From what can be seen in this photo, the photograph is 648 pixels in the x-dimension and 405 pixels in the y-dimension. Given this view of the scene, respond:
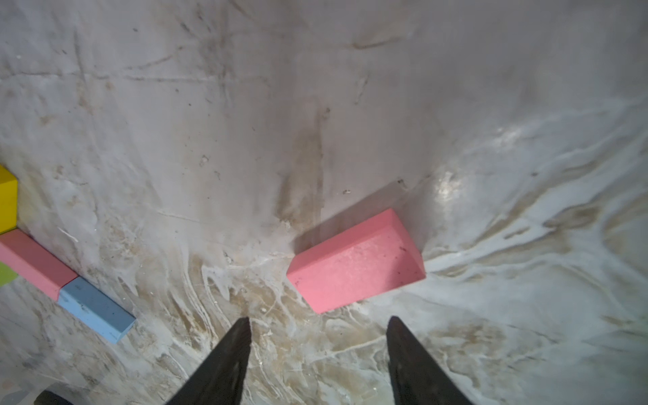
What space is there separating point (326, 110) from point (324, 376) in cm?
18.0

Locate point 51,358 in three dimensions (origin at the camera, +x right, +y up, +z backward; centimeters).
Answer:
(-39.5, -21.8, -33.5)

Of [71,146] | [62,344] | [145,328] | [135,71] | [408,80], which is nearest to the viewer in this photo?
[408,80]

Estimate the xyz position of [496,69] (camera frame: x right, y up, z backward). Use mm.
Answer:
(57, 40, -74)

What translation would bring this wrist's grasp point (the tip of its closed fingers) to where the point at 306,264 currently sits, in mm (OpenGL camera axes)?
(-7, 22, -14)

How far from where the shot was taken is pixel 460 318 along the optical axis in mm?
119

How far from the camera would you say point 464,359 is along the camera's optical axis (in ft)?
0.429

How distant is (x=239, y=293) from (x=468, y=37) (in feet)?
0.560

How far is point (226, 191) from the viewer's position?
4.76 inches

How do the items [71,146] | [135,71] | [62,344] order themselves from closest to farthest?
1. [135,71]
2. [71,146]
3. [62,344]

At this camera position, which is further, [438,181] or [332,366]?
[332,366]

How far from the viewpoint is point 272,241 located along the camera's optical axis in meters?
0.127

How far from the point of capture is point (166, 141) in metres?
0.117

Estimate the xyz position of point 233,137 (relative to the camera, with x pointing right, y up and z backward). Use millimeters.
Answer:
(-40, 27, -106)

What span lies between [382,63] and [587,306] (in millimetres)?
131

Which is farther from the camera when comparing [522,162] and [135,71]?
[135,71]

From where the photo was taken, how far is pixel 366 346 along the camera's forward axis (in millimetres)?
147

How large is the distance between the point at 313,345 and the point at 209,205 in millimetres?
114

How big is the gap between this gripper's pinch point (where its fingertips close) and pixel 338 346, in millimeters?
73

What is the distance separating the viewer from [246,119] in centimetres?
10.1

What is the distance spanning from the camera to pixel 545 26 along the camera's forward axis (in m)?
0.067

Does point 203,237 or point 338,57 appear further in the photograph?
point 203,237

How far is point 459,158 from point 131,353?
35.0 cm

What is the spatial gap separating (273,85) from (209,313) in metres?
0.166

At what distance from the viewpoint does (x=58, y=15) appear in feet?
0.337

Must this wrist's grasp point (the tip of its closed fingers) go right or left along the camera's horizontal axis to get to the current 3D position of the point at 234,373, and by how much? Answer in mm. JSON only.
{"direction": "left", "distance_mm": 30}

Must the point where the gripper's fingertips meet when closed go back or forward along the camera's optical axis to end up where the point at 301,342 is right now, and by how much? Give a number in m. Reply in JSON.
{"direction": "forward", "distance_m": 0.067}
